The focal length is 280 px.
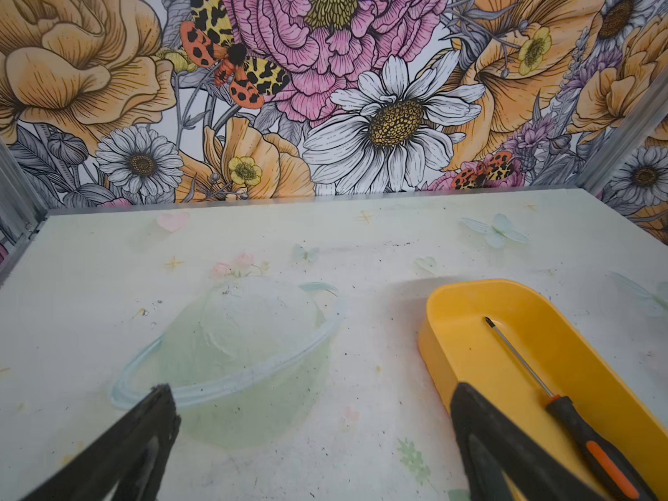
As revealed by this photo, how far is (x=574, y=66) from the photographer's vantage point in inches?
21.15

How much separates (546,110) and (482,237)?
297mm

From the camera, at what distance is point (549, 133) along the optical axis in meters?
0.623

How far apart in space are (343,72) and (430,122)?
193 mm

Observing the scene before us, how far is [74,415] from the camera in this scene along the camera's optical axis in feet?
0.844

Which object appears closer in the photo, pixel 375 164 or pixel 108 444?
pixel 108 444

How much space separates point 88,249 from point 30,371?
0.175 meters

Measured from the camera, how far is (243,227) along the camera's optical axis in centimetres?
46.0

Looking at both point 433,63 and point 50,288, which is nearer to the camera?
point 50,288

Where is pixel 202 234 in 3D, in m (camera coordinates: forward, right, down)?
(0.439, -0.212, -0.024)

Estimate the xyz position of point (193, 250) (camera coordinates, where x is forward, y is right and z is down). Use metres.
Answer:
(0.417, -0.216, -0.001)

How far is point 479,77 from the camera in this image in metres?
0.506

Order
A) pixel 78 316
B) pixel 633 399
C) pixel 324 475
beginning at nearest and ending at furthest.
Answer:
pixel 324 475 → pixel 633 399 → pixel 78 316

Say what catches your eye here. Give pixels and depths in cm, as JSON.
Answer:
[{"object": "screwdriver", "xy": [553, 399], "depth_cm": 32.3}, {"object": "bin", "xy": [444, 346], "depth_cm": 29.1}]

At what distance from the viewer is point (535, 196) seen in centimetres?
65.3

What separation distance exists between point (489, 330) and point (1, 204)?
717mm

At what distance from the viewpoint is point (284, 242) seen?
0.448 metres

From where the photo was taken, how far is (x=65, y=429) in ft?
0.818
